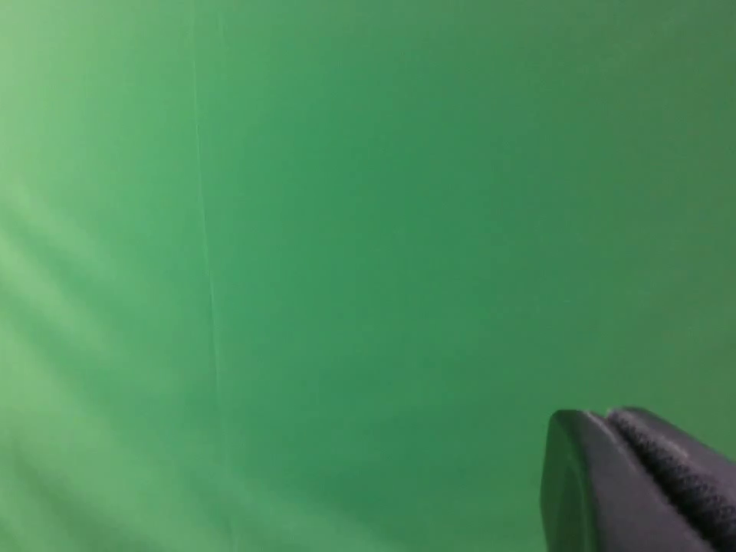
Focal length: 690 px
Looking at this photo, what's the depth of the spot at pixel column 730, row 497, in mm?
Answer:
94 millimeters
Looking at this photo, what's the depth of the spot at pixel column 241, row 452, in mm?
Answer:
467 millimeters
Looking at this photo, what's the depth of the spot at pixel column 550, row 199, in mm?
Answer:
468 millimeters
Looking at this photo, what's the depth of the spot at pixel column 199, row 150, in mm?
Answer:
450 millimeters
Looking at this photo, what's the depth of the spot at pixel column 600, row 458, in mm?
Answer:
101 millimeters
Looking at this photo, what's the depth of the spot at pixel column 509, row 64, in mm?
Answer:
462 millimeters
